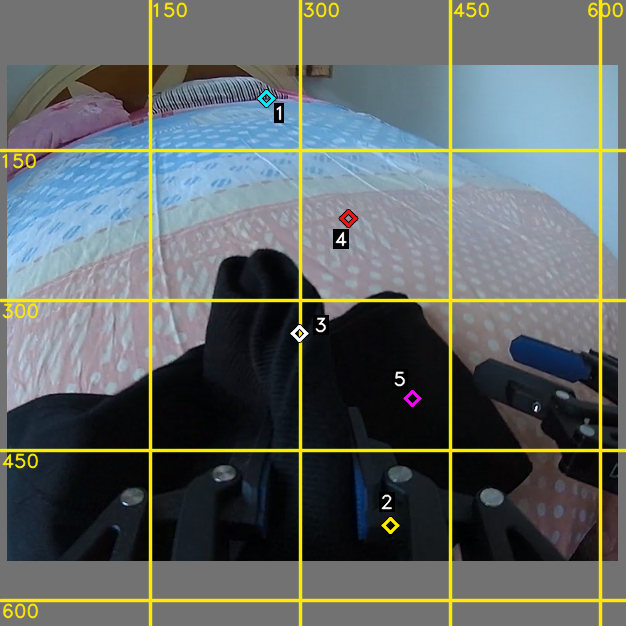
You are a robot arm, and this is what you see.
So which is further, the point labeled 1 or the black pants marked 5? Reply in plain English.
Depth comparison of the point labeled 1 and the black pants marked 5: the farther is the point labeled 1.

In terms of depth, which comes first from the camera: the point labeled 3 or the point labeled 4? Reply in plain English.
The nearer to the camera, of the point labeled 3 and the point labeled 4, is the point labeled 3.

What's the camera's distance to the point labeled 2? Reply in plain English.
The point labeled 2 appears at a camera distance of 6.0 cm.

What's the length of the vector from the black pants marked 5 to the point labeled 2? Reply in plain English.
The distance of the black pants marked 5 from the point labeled 2 is about 10.4 cm.

